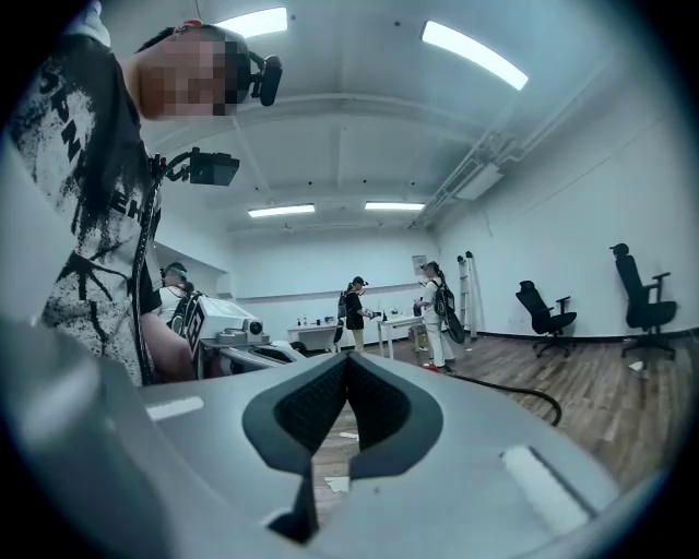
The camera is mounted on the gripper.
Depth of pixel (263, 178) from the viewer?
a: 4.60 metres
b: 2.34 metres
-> b
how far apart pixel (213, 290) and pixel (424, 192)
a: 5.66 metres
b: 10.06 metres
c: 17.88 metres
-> a
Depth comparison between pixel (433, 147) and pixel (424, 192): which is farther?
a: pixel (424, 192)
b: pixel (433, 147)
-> a
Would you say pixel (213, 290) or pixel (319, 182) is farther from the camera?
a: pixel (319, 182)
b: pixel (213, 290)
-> b
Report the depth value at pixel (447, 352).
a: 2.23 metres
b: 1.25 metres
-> a
